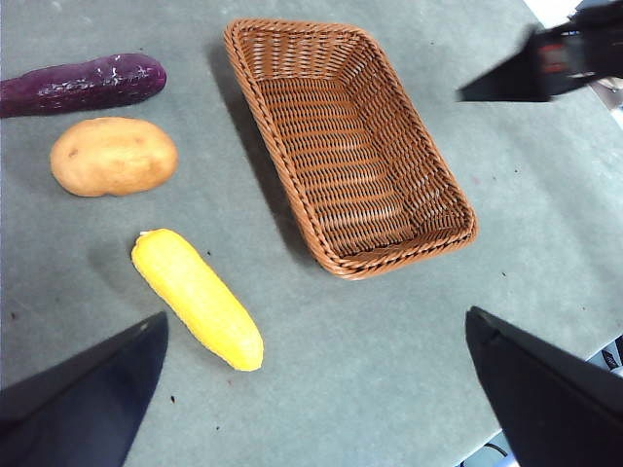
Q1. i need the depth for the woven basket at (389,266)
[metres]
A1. 0.383 m.

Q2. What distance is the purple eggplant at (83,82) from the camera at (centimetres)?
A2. 38.5 cm.

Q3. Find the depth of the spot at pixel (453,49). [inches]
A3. 28.5 in.

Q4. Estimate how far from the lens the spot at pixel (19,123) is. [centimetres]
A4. 37.8 cm.

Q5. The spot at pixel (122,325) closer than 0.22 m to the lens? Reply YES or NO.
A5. NO.

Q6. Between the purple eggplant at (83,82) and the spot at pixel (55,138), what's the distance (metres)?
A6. 0.054 m.

